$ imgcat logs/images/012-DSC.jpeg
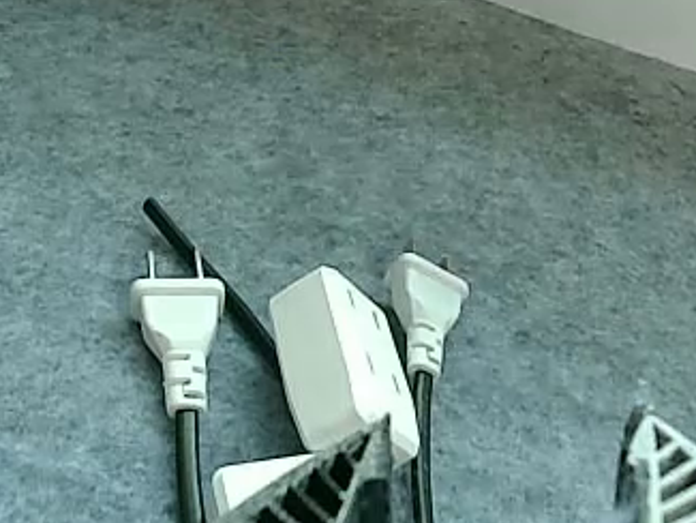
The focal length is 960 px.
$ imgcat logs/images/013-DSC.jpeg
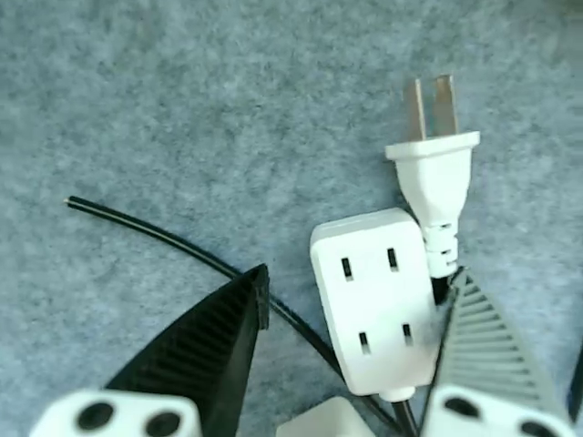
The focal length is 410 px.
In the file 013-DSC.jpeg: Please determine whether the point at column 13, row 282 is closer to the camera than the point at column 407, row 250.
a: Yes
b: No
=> b
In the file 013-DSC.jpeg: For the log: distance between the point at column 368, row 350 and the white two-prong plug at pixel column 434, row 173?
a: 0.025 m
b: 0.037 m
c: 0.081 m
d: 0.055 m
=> d
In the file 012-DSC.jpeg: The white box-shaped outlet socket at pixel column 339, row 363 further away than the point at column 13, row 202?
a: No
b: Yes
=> a
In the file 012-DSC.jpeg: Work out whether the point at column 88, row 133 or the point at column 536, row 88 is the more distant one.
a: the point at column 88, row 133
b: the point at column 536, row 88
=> b
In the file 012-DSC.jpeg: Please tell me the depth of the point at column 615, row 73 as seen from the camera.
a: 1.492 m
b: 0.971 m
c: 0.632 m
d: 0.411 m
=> d
